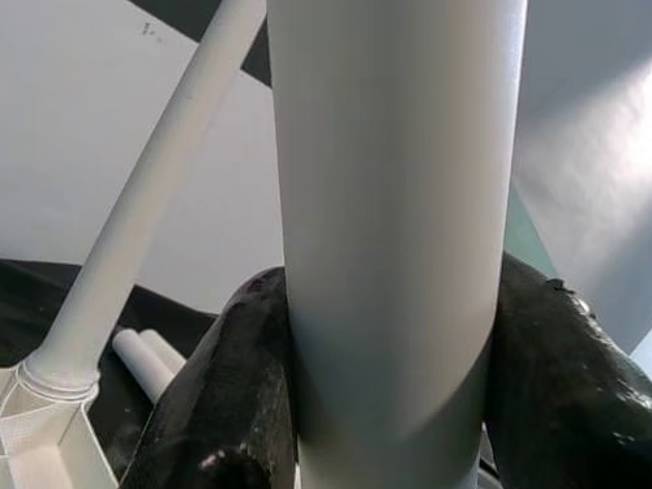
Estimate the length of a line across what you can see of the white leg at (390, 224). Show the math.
Actual span ≈ 2.9 cm
Edge pixels: (283, 224), (503, 224)
Apparent span = 503 - 283 = 220 px
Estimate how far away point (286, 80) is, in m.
0.07
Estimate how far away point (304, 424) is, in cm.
8.2
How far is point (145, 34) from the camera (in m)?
0.66
